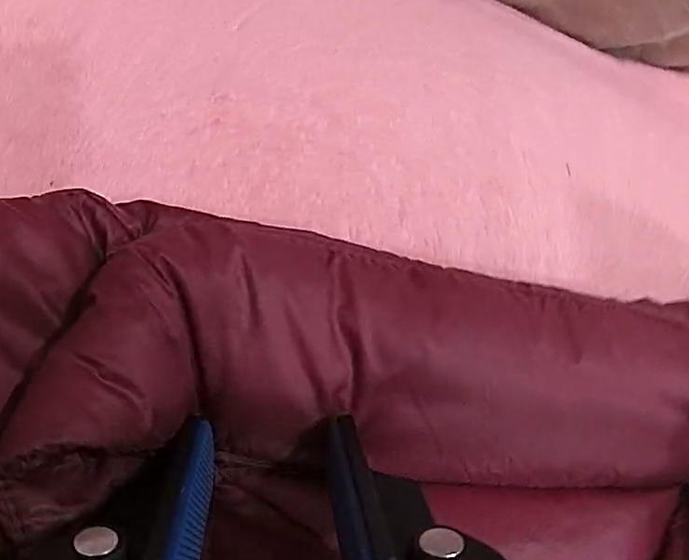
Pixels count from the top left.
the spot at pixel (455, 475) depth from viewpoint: 124 millimetres.
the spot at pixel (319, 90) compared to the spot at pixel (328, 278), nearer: The spot at pixel (328, 278).
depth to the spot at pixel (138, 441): 95 millimetres.
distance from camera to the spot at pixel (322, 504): 110 millimetres.
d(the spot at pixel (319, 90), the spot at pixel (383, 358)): 89 millimetres.
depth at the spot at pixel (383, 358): 124 millimetres.
